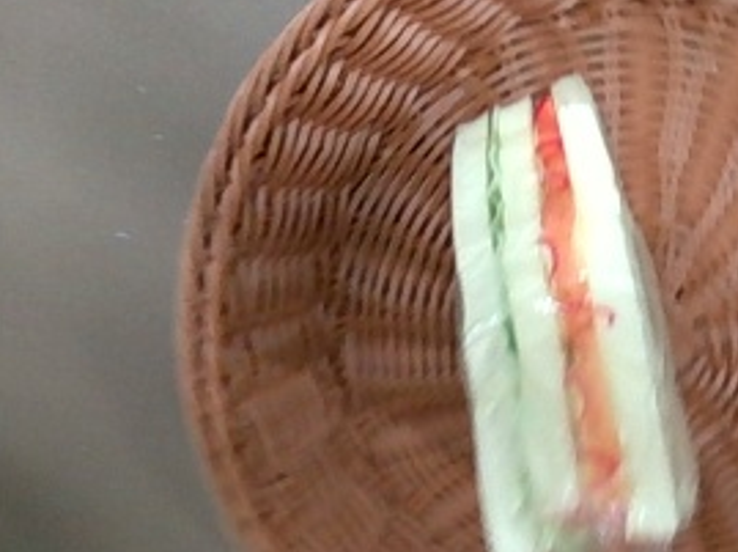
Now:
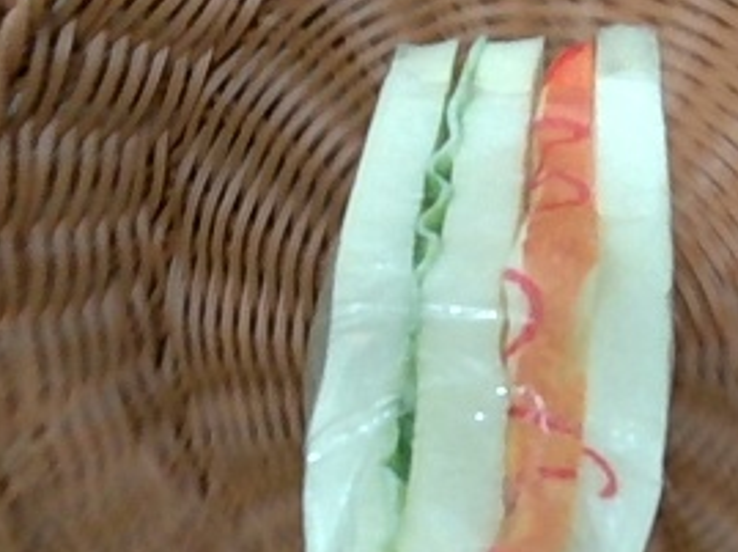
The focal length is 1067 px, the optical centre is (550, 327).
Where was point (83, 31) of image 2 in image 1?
[271, 190]
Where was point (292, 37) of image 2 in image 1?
[404, 161]
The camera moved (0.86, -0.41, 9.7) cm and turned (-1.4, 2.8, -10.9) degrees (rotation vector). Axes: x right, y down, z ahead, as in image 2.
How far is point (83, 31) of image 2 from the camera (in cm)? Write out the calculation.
Match in image 1: (271, 190)
Lens distortion: small
Without the rotation = (271, 190) rotated by (1.4, -2.8, 10.9) degrees = (248, 105)
Parallax in x = 248 - 83 = 165 px
Pixels from centre = 248 - 550 = -302 px
Depth = (focal length * move right - pixels from centre * move ahead) / parallax = (1067 * 0.86 - (-302) * 9.7) / 165 = (917.62 - (-2929.4)) / 165 = 3847.02 / 165 = 23.3 cm
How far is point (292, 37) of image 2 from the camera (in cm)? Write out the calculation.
Match in image 1: (404, 161)
Lens distortion: small
Without the rotation = (404, 161) rotated by (1.4, -2.8, 10.9) degrees = (387, 103)
Parallax in x = 387 - 292 = 95 px
Pixels from centre = 387 - 550 = -163 px
Depth = (focal length * move right - pixels from centre * move ahead) / parallax = (1067 * 0.86 - (-163) * 9.7) / 95 = (917.62 - (-1581.1)) / 95 = 2498.72 / 95 = 26.3 cm
